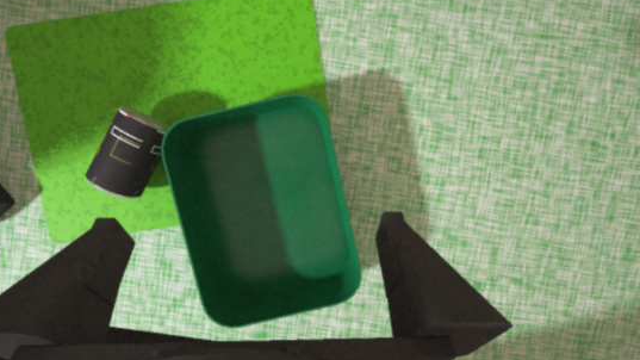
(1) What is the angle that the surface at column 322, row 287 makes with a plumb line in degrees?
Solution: 0
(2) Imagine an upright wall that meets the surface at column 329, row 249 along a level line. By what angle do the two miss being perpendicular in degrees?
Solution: 0
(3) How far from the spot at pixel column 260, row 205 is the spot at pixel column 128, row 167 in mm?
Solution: 186
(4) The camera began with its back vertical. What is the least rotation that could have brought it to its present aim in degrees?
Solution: 84
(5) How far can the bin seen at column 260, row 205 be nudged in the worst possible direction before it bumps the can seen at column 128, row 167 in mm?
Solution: 12
